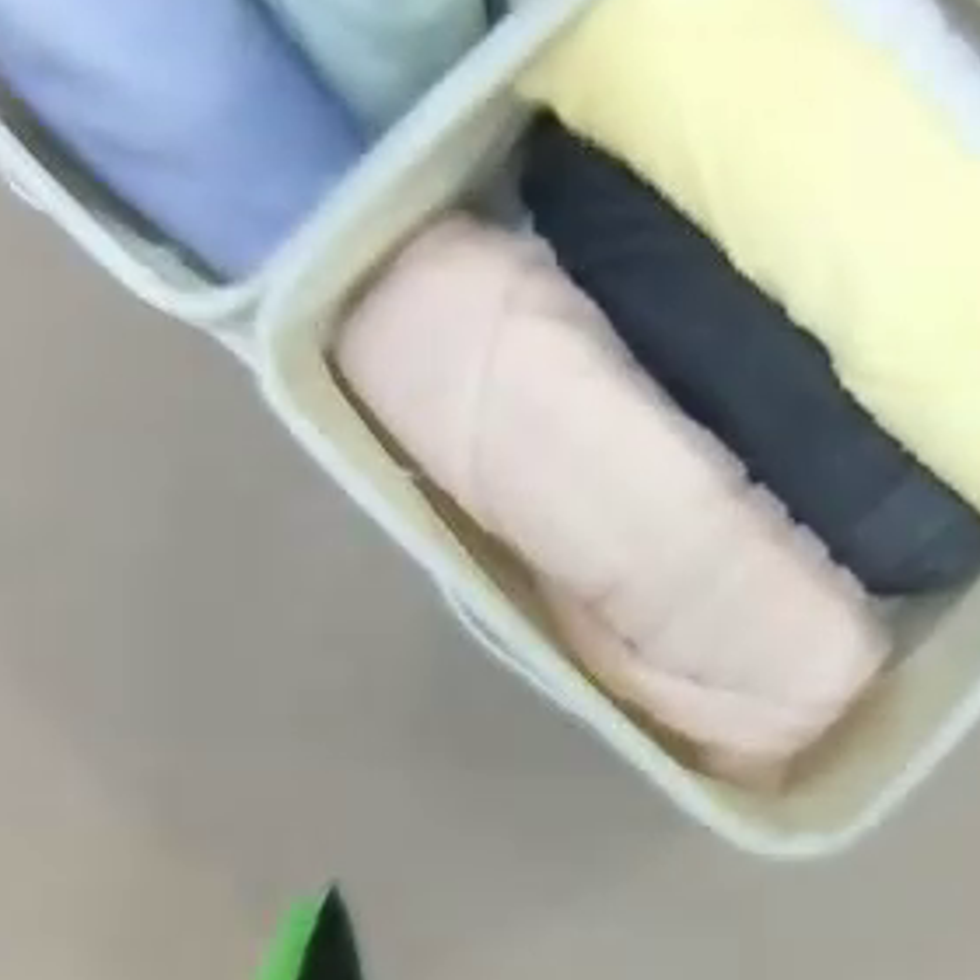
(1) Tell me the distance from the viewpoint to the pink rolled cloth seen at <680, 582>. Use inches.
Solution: 15.6 inches
